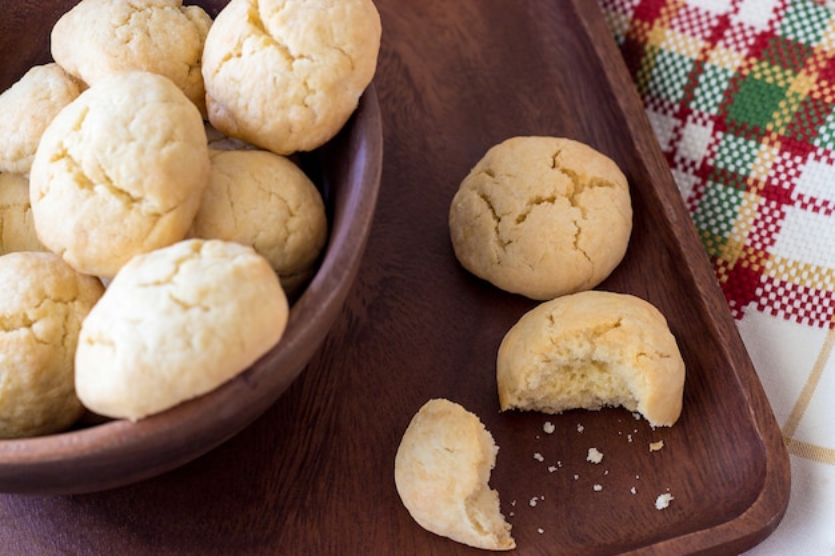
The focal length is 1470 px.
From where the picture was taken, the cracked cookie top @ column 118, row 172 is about 32.8 cm away.
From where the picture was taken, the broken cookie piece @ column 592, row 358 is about 38.3 cm away.
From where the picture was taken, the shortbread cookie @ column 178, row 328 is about 31.0 cm away.
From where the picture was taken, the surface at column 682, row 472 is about 37.6 cm away.
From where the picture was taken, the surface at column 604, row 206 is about 40.2 cm away.
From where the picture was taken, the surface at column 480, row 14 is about 45.8 cm away.
